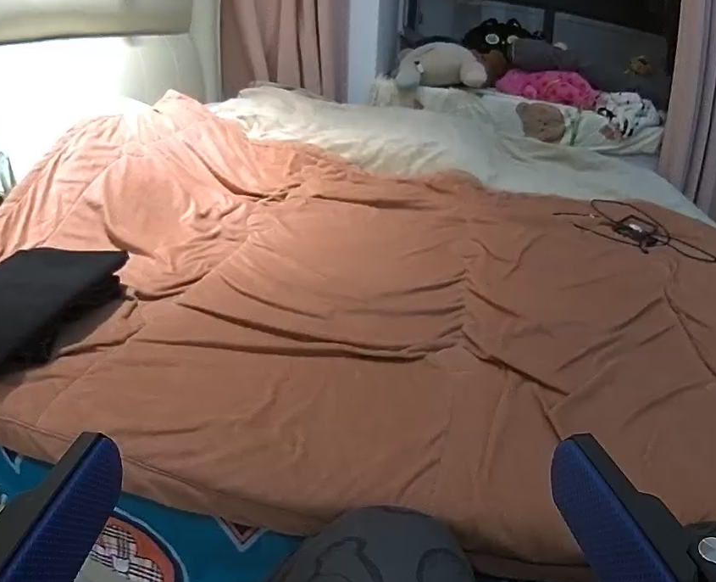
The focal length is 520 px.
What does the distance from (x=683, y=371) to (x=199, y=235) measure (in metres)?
0.807

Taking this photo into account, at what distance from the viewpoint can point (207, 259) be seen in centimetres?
79.9

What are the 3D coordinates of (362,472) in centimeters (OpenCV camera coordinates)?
(0.5, 14.7, 40.1)

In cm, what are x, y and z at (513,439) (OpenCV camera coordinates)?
(14.6, 13.8, 45.3)

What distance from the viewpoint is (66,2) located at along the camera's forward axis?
1.055 meters

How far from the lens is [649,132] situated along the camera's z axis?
1736 millimetres

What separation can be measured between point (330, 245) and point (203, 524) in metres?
0.536

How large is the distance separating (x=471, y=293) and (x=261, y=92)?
1.246 meters

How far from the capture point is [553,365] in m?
0.565

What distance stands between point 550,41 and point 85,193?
2.471 m

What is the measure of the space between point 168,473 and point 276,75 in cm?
180.6

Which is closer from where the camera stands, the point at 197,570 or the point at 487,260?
the point at 197,570

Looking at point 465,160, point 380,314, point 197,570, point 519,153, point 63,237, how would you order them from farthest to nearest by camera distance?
point 519,153, point 465,160, point 63,237, point 380,314, point 197,570

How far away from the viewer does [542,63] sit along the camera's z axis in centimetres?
193.9

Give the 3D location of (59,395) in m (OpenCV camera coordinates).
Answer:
(-0.289, 0.103, 0.437)

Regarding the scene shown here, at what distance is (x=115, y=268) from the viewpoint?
63.0 centimetres

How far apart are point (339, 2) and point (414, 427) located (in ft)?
5.763

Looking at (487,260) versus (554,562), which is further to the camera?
(487,260)

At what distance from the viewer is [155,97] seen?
150.5 centimetres

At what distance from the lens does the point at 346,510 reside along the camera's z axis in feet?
1.222

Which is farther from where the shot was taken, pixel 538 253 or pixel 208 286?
pixel 538 253

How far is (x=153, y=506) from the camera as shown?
1.376 feet

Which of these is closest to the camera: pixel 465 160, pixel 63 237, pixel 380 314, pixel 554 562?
pixel 554 562
